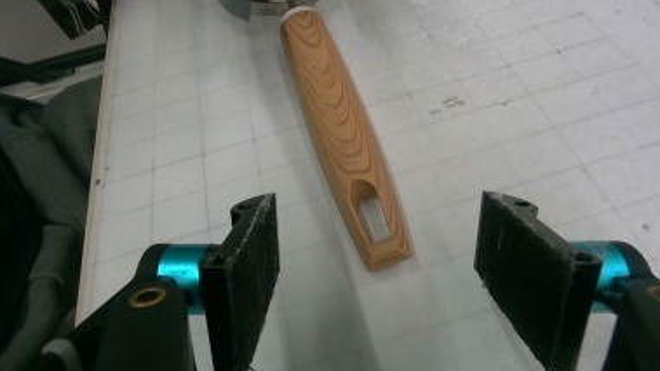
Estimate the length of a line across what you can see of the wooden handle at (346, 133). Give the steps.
Actual size ≈ 2.3 cm
Edge pixels: (314, 146), (371, 125)
Apparent size = √((371 - 314)² + (146 - 125)²) = 61 px
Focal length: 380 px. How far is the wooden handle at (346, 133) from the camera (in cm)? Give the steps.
Depth = focal length · actual size / apparent size = 380 · 2.3 / 61 = 14.3 cm
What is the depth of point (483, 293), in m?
0.12
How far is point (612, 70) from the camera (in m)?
0.16
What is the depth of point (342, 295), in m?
0.13
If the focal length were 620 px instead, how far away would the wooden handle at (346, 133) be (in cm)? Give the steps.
Depth = focal length · actual size / apparent size = 620 · 2.3 / 61 = 23.4 cm
